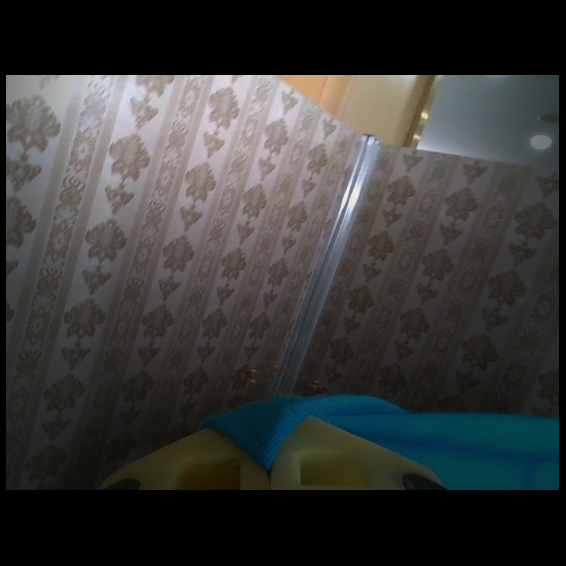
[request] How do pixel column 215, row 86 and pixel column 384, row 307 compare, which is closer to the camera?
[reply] Pixel column 215, row 86.
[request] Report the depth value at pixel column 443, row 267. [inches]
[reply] 35.4 inches.
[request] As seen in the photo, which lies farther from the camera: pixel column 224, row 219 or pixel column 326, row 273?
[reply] Pixel column 326, row 273.
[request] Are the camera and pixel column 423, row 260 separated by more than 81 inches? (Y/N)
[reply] N.
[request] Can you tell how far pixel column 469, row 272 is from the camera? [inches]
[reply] 34.1 inches.
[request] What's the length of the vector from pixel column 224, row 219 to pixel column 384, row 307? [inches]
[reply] 16.7 inches.
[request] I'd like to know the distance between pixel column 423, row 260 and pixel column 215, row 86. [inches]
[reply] 22.0 inches.
